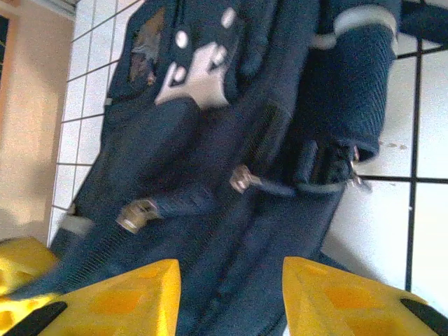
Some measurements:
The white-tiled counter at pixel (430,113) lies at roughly 20.8 centimeters from the camera.
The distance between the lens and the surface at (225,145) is 16.5 centimeters.
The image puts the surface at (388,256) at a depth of 21.6 centimeters.
